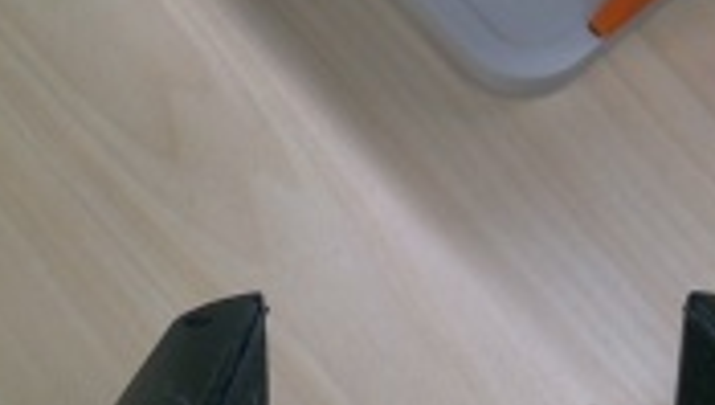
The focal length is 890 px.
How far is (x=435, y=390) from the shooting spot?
0.799 ft

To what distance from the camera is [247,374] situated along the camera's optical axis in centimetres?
9.1

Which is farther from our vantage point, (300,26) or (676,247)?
(300,26)

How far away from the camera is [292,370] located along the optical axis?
0.811 feet

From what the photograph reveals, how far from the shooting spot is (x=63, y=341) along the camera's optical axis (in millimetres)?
253

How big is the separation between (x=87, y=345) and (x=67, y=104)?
7.4 centimetres

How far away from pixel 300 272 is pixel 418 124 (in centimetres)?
5.6

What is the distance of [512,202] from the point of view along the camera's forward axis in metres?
0.259

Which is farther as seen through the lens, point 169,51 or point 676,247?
point 169,51

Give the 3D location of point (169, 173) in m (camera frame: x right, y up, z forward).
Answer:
(-0.055, 0.008, 0.267)

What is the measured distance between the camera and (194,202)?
264 millimetres

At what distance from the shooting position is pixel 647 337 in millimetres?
246

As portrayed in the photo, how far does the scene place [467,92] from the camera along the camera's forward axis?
27.0cm

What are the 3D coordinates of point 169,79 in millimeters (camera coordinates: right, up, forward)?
(-56, 36, 276)

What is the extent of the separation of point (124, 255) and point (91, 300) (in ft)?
0.052

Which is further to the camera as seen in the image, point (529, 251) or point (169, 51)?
point (169, 51)

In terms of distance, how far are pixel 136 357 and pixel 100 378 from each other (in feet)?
0.038

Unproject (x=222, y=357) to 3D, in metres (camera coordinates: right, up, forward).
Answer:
(-0.013, -0.016, 0.088)

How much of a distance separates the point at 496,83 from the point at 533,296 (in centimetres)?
6.4

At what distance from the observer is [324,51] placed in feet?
0.906

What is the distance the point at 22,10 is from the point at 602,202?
0.609 feet
